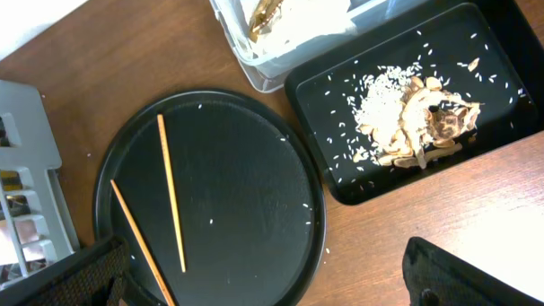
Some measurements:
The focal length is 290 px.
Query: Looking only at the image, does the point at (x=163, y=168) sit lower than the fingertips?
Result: No
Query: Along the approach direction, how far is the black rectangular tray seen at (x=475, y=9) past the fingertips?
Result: 33.1 cm
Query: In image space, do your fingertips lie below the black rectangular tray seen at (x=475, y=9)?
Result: Yes
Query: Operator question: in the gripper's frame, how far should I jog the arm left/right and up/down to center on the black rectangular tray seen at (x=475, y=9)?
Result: Right 26.4 cm, up 7.4 cm
